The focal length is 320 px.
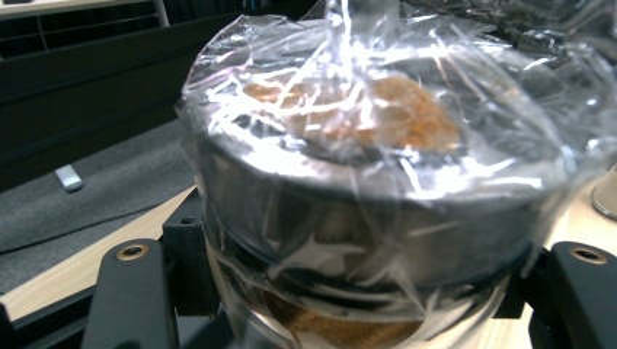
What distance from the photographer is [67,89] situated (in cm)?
17.4

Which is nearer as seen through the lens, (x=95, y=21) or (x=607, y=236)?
(x=607, y=236)

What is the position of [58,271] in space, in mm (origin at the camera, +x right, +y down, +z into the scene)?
(-250, 98, 315)

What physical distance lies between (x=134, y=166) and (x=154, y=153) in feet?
0.427

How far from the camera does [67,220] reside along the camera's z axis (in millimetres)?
1214

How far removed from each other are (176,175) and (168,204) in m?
1.139

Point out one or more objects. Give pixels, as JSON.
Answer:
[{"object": "film-wrapped round tin", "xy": [364, 181]}]

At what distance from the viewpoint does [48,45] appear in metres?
1.456

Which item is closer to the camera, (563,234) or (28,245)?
(563,234)

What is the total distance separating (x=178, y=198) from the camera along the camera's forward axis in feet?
1.336

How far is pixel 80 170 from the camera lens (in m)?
1.479

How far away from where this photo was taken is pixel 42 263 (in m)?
1.052

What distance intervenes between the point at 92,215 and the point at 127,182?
0.222 m

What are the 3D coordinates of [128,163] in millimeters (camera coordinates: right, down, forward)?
(-871, -51, 1532)

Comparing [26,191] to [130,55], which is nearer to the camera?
[130,55]

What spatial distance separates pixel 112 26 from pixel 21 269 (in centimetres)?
117.9

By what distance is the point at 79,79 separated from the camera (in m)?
0.175

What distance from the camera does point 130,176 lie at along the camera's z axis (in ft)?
4.739
